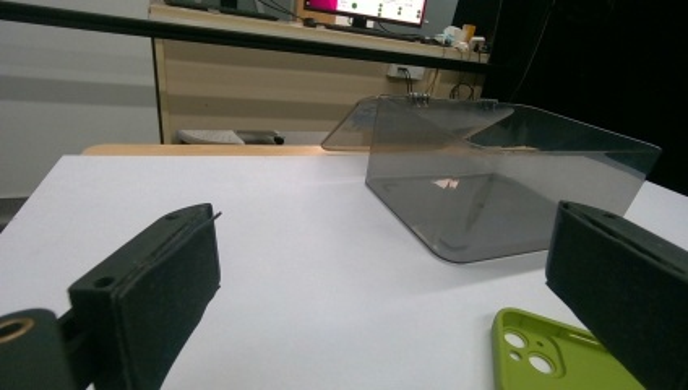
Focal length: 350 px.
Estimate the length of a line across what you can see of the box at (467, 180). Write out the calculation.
Real size ≈ 25.7 cm
Edge pixels: (368, 166), (630, 204)
Size in the image = √((630 - 368)² + (204 - 166)²) = 265 px
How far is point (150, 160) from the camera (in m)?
0.380
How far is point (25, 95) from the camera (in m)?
1.100
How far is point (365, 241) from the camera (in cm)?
29.7
